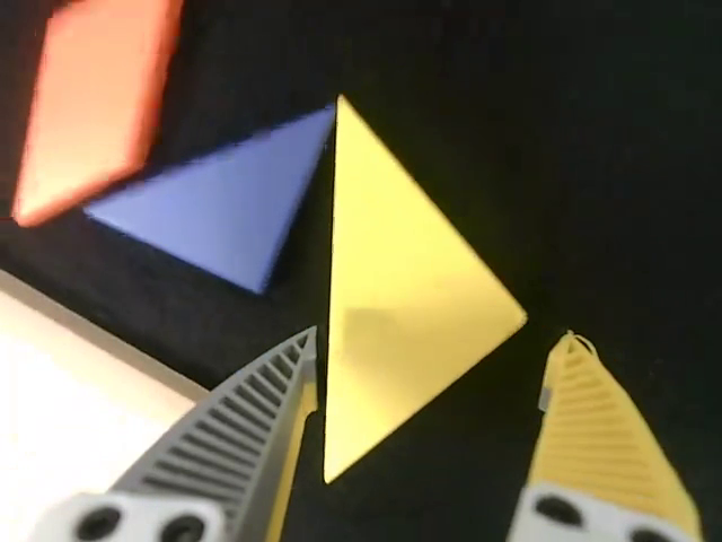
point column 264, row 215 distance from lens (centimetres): 13.0
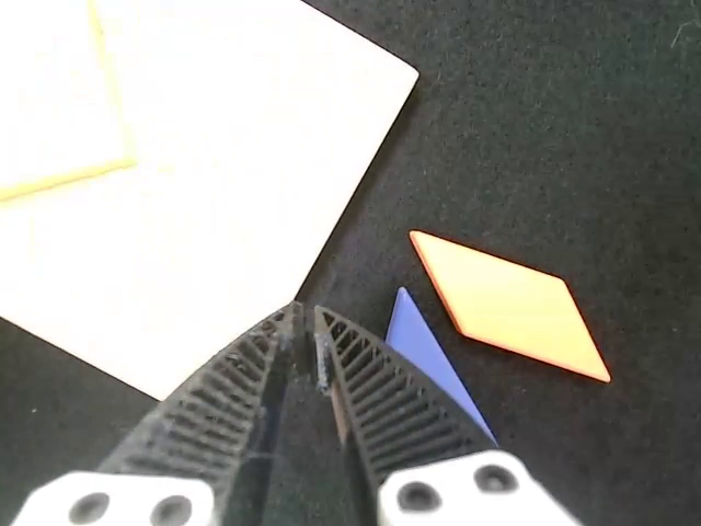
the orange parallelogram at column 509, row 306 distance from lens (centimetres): 15.1
